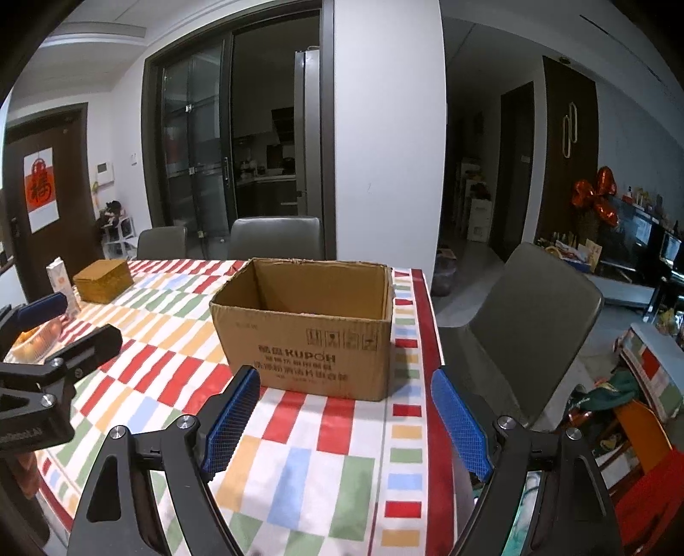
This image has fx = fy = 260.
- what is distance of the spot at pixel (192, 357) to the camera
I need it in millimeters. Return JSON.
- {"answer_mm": 418}
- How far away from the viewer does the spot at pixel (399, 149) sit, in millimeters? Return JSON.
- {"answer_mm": 1192}
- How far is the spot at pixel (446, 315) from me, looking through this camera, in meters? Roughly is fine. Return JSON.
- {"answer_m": 1.77}
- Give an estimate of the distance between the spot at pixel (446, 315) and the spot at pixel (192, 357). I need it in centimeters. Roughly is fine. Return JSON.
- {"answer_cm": 168}
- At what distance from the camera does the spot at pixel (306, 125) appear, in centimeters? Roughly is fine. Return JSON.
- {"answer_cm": 137}
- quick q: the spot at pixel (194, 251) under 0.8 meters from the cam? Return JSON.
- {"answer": false}
